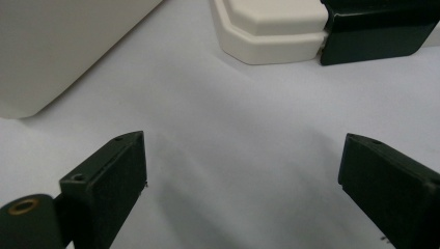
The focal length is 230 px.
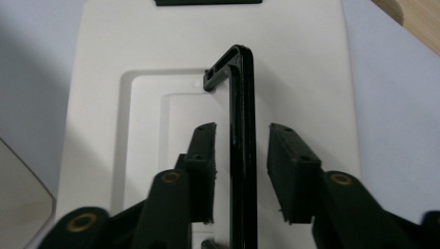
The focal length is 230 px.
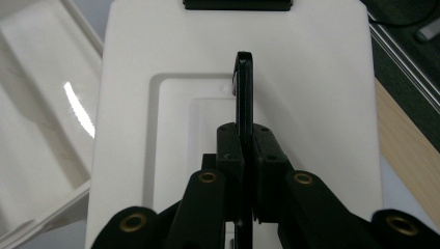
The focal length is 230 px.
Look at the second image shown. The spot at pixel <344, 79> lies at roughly 14.0 cm from the camera.
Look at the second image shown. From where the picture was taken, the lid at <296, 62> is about 14.2 cm away.
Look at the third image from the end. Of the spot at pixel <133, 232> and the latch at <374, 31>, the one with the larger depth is the latch at <374, 31>.
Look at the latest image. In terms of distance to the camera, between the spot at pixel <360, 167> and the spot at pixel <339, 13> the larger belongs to the spot at pixel <339, 13>.
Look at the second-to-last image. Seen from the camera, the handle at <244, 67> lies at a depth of 8.3 cm.
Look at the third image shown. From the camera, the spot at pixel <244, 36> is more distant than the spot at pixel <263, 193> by 7.2 cm.
